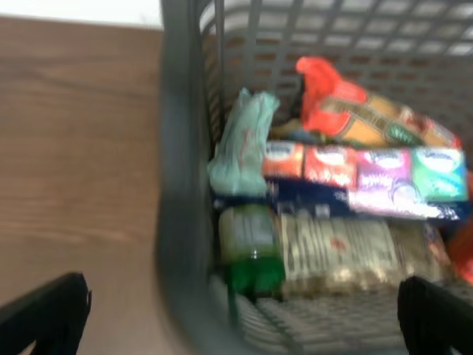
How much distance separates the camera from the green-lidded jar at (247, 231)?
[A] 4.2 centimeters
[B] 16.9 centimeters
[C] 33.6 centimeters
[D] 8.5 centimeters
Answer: [C]
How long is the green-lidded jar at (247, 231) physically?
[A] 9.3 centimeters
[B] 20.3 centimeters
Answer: [A]
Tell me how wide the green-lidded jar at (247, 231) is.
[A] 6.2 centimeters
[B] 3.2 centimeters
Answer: [A]
